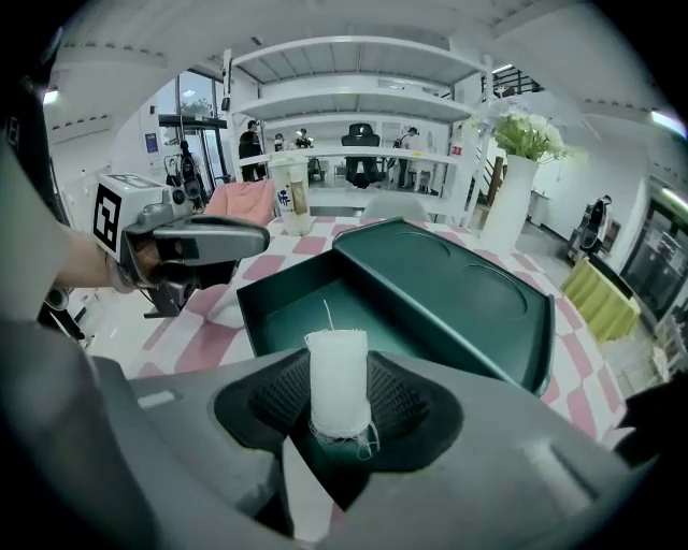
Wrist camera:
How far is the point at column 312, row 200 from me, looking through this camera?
~1361 mm.

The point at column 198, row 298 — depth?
~227 mm.

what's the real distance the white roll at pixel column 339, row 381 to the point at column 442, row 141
~4457 mm.

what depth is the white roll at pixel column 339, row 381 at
~93 mm.

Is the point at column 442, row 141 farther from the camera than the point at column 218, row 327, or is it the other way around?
The point at column 442, row 141.

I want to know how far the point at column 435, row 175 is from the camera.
~3045 mm.

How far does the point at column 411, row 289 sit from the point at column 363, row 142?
~2377 mm.

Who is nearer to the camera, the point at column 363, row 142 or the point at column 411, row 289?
The point at column 411, row 289.

